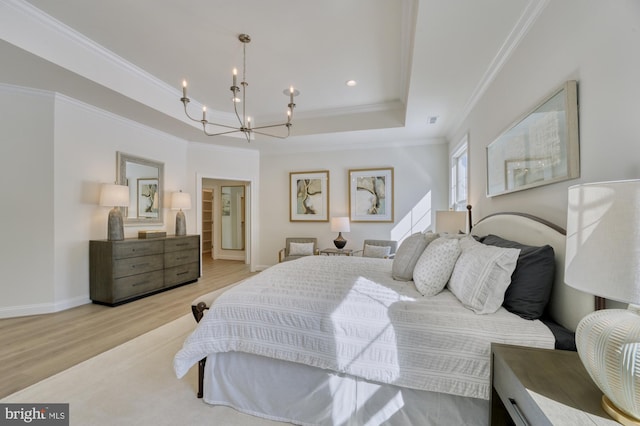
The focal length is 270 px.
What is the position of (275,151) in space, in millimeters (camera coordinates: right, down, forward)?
(-929, -1284, 5656)

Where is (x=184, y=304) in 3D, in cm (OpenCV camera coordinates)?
(-180, 122, 361)

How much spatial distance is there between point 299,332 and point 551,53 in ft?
7.22

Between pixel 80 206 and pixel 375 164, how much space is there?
4521 millimetres

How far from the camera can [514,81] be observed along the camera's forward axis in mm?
2084

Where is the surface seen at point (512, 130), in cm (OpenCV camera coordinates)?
(146, -63, 205)

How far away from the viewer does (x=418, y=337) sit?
137 cm

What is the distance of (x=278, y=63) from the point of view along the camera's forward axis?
3090 mm

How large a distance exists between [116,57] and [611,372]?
14.2 ft

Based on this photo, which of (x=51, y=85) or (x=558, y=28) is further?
(x=51, y=85)

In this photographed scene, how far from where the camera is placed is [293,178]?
18.3 ft

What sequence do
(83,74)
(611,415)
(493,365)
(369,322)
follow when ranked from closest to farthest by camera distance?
(611,415)
(493,365)
(369,322)
(83,74)

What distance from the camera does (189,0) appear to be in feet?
7.18

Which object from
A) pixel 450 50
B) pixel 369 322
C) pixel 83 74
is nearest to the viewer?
pixel 369 322

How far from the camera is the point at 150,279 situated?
3.94 m

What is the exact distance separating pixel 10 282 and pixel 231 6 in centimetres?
387

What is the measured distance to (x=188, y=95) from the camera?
13.0 ft

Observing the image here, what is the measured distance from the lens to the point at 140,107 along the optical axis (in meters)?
3.48

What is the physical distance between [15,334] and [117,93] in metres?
2.69

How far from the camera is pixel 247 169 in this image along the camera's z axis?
5.64 meters

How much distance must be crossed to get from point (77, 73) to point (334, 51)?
2.61 m

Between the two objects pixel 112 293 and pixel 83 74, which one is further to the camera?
pixel 112 293

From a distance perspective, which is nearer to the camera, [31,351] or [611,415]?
[611,415]
